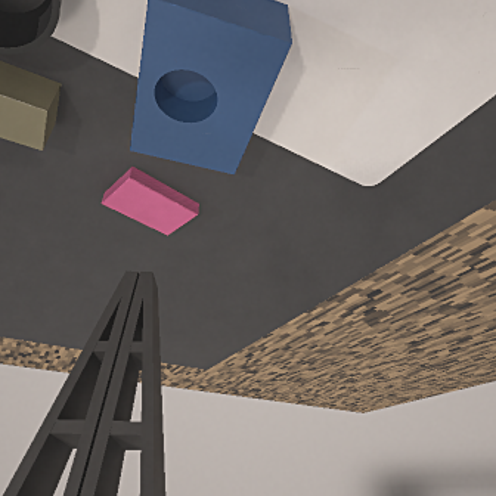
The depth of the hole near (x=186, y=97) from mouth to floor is 2.0 cm.
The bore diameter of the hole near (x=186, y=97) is 3.3 cm.
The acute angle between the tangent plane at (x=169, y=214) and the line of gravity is 90°.
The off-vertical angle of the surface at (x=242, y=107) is 90°.
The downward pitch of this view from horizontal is 32°.
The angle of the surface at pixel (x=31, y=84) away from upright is 0°.
